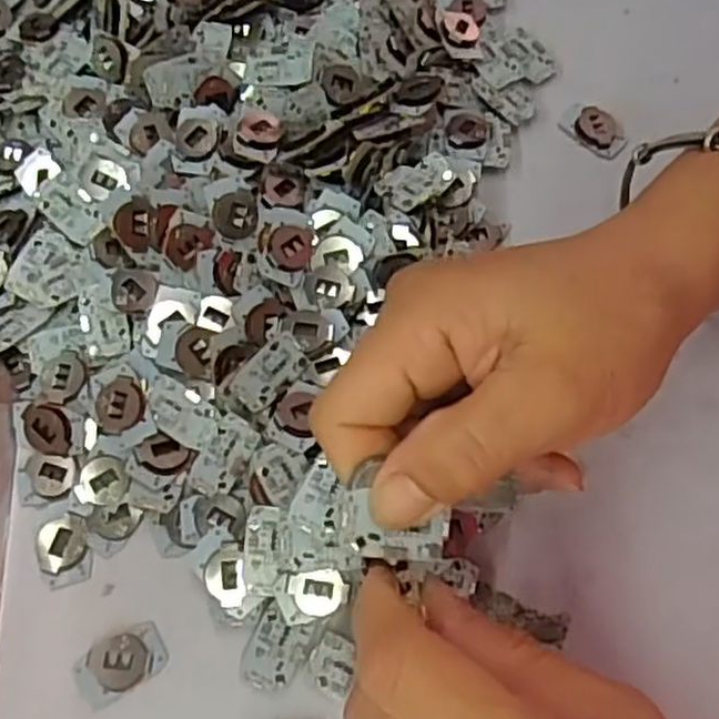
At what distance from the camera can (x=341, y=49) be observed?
13.79 inches

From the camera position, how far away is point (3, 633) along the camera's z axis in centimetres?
27.6

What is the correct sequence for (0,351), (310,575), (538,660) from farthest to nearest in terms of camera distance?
1. (0,351)
2. (310,575)
3. (538,660)

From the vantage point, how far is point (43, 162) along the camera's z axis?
0.325 metres

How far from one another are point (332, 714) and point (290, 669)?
0.020 m

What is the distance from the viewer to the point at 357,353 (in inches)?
8.62

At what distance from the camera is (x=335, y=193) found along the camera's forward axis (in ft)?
1.051

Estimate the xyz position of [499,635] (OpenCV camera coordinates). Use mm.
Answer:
(36, 71, 208)

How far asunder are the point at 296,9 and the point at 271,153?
0.302 feet

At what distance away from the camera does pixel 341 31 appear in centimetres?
35.0

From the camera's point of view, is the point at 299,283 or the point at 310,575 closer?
the point at 310,575

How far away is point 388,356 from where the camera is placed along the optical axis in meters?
0.215

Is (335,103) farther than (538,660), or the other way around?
(335,103)

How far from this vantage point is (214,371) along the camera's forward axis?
0.296m

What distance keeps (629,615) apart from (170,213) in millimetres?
226

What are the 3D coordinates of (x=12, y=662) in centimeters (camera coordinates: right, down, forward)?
(-11.8, 10.3, 27.3)

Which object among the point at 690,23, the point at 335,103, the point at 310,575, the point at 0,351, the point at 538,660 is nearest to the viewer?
the point at 538,660

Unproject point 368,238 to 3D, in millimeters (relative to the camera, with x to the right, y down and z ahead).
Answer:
(4, -48, 314)

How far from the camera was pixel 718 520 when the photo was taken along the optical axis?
0.995ft

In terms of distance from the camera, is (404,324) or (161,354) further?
(161,354)

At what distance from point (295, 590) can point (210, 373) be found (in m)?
0.086

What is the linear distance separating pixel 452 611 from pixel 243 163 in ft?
0.634

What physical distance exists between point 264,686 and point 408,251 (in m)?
0.167
